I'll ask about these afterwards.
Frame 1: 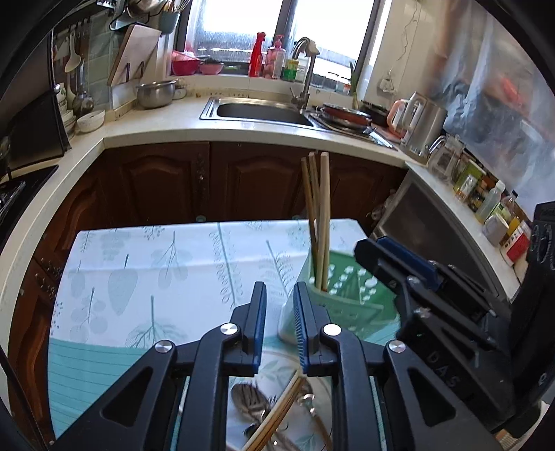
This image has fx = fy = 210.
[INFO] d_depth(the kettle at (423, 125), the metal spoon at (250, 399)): 50 cm
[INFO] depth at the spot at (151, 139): 51 cm
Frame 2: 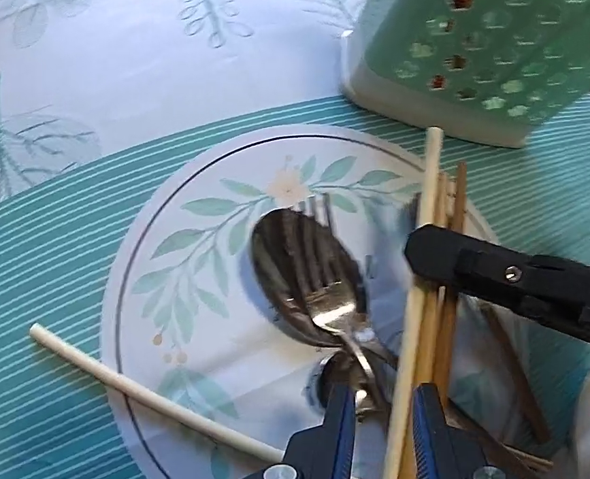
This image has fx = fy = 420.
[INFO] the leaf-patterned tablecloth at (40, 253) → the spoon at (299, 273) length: 11 cm
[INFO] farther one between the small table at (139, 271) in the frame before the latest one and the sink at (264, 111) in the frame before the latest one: The sink
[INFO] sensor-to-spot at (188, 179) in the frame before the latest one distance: 65 cm
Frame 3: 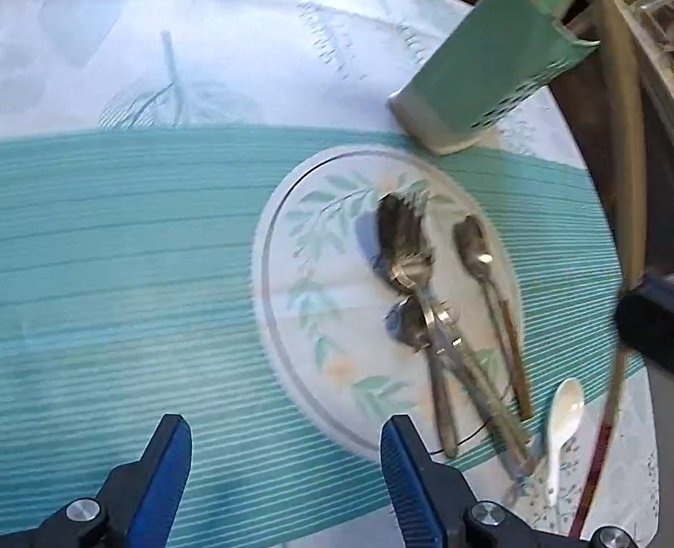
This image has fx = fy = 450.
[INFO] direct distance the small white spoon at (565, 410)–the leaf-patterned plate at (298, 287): 23 cm
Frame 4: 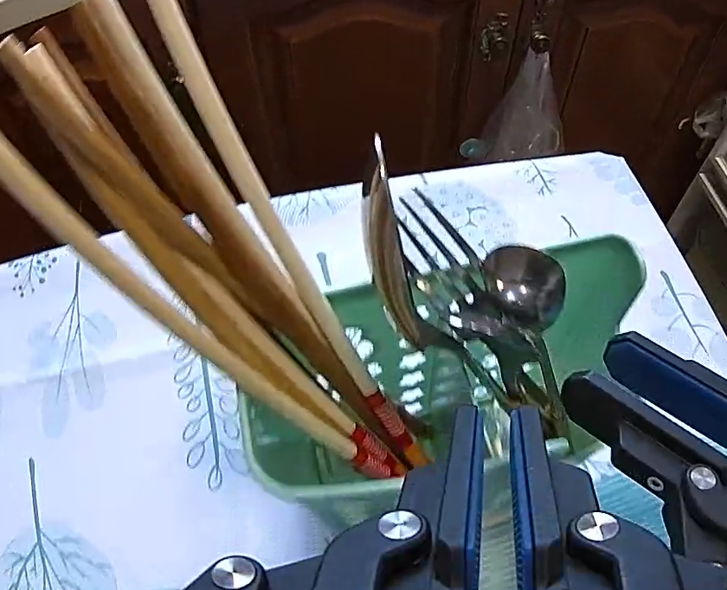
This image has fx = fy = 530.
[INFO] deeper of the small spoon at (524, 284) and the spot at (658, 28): The spot at (658, 28)
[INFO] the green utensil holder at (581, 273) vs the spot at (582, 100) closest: The green utensil holder at (581, 273)
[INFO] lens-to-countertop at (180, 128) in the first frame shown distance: 52 cm
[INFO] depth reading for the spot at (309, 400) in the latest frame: 15 cm
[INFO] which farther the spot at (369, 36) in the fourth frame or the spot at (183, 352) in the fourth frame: The spot at (369, 36) in the fourth frame
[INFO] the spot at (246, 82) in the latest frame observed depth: 61 cm
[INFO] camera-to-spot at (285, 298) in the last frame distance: 15 cm
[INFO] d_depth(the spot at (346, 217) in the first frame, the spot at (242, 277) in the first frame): 59 cm
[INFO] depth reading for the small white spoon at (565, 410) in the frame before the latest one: 30 cm
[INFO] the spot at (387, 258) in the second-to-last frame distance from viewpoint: 26 cm
